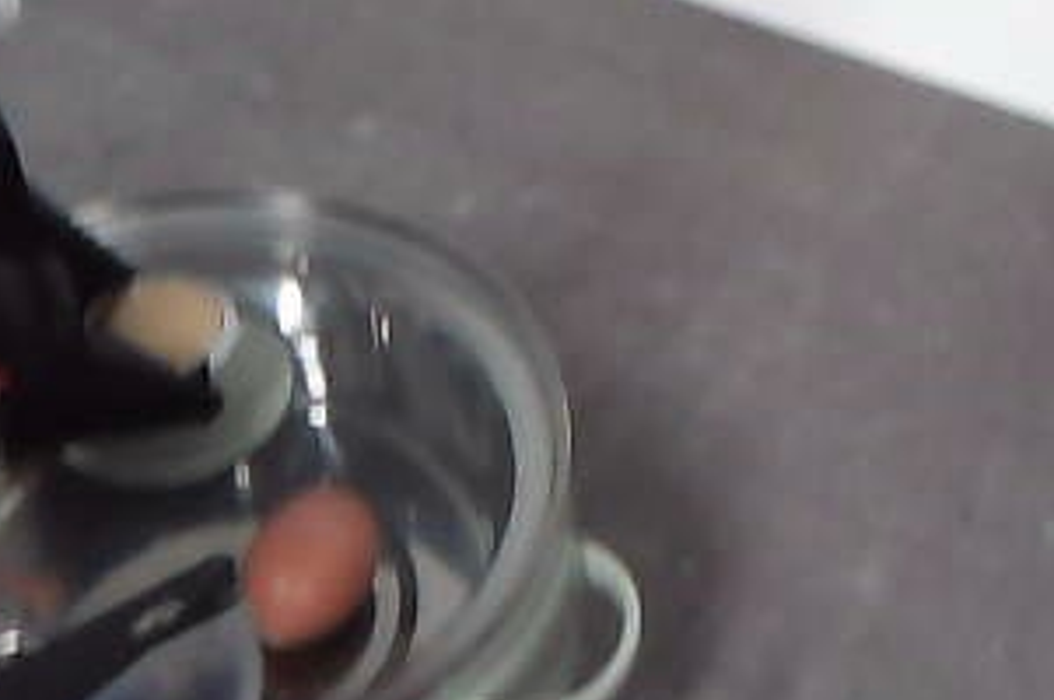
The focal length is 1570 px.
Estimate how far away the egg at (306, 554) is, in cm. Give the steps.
Actual span ~ 4.4 cm
Endpoints: (283, 507), (342, 626)
Span in pixels = sqrt((342 - 283)**2 + (626 - 507)**2) = 133 px
Depth = focal length * actual span / span in pixels = 1570 * 4.4 / 133 = 51.9 cm
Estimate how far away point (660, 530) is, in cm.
65.9
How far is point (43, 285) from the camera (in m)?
0.45
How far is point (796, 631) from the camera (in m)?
0.63
